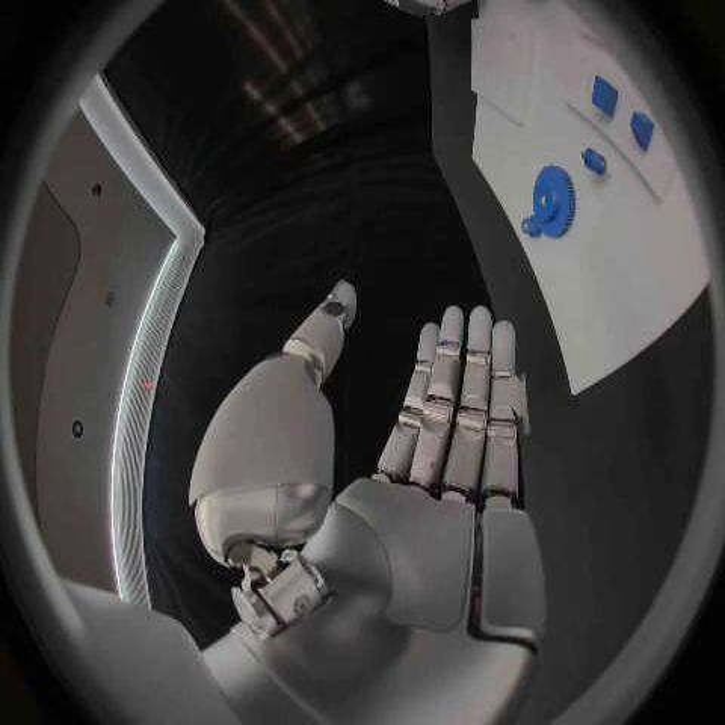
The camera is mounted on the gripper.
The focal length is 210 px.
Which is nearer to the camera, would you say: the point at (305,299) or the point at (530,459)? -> the point at (530,459)
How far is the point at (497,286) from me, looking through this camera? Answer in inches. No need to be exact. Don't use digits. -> twelve inches
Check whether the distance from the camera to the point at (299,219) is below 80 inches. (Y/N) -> Y
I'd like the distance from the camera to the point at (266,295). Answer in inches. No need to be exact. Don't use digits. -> thirty-seven inches
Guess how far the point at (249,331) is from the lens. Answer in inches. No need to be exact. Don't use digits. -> thirty-six inches
